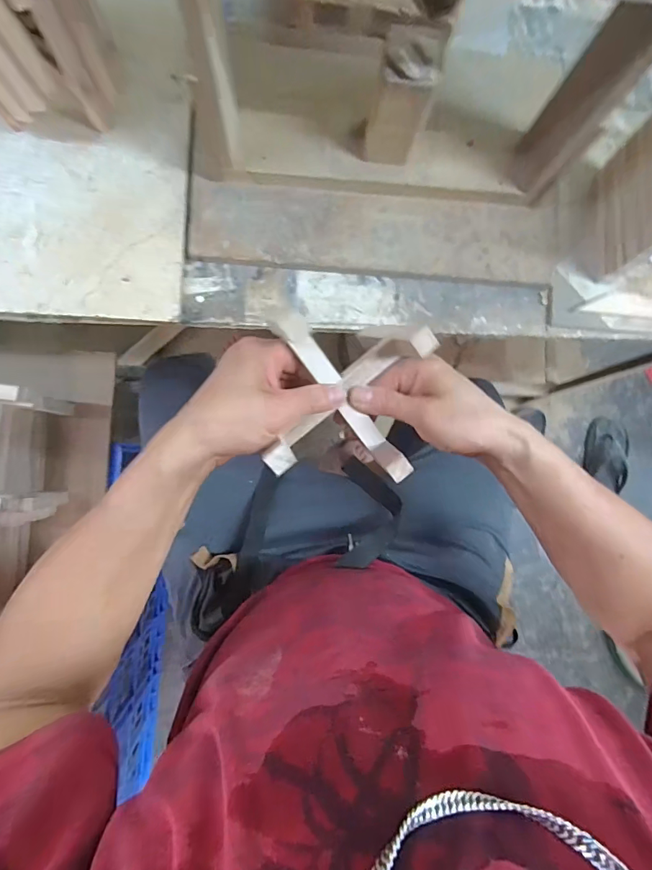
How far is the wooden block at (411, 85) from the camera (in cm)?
47.2
